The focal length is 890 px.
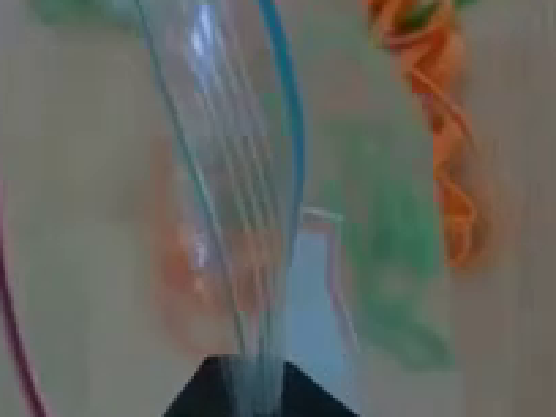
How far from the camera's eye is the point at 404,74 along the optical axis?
29.9cm

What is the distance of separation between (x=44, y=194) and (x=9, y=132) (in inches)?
1.18

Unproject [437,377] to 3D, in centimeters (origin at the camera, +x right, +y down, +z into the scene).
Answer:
(4.9, 5.4, 28.9)

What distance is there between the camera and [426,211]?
0.292 metres

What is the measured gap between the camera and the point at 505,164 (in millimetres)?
297

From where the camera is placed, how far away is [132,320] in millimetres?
311

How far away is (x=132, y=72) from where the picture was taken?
1.067 ft

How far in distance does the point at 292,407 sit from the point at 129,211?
0.238 meters

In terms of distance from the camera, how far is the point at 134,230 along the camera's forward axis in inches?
12.42

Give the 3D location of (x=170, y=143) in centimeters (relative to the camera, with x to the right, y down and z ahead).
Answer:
(-3.9, -2.3, 31.7)

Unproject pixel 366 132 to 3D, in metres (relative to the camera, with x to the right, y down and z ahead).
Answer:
(0.027, -0.025, 0.296)

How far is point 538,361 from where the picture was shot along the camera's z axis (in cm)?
28.5

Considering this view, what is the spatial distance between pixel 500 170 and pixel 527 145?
0.037 feet

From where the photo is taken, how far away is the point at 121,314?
0.311 meters

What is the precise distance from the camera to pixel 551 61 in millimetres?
299

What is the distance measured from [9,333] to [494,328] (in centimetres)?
16.9

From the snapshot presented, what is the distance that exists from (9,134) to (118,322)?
3.37 inches
